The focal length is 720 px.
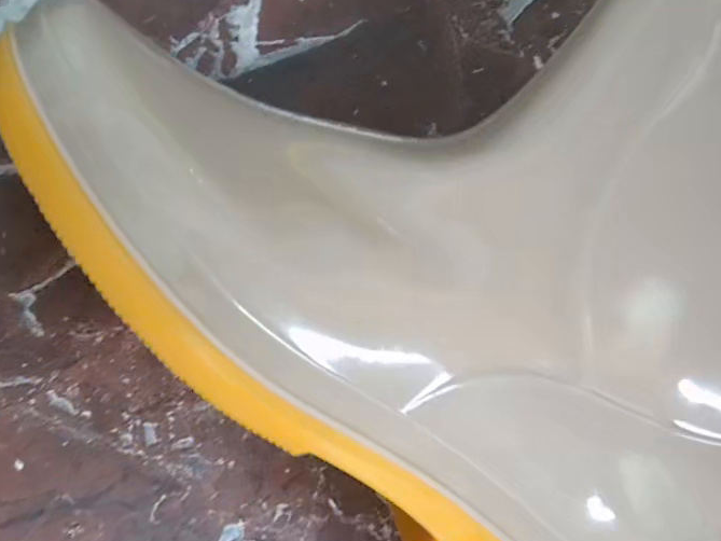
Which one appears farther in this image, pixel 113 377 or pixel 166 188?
pixel 113 377

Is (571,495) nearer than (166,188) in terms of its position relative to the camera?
No

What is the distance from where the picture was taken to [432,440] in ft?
0.56

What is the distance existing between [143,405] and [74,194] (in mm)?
106

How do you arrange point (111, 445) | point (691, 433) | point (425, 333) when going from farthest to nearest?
point (111, 445) > point (691, 433) > point (425, 333)

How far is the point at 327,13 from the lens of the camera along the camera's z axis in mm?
291

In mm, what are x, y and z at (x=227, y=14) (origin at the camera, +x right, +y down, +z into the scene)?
(-50, -87, 271)

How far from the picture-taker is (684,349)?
0.610ft

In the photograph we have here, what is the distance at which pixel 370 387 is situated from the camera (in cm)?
16.3

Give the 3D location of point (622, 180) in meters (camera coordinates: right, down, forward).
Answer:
(0.051, -0.017, 0.179)

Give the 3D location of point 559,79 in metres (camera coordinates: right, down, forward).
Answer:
(0.038, -0.037, 0.176)

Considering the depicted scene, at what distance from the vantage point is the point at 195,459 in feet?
0.78

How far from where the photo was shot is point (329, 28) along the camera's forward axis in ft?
0.95

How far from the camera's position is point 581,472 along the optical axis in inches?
7.29

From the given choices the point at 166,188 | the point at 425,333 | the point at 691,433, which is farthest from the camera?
the point at 691,433

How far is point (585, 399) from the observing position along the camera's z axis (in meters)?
0.18

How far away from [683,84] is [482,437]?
7.8 centimetres

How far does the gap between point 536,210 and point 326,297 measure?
4.9 centimetres

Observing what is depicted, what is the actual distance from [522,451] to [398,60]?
0.554 ft

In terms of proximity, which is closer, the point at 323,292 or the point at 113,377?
the point at 323,292

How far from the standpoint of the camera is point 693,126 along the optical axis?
0.589 feet

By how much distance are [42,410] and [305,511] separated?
98 millimetres

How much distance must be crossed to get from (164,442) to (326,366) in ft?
0.33
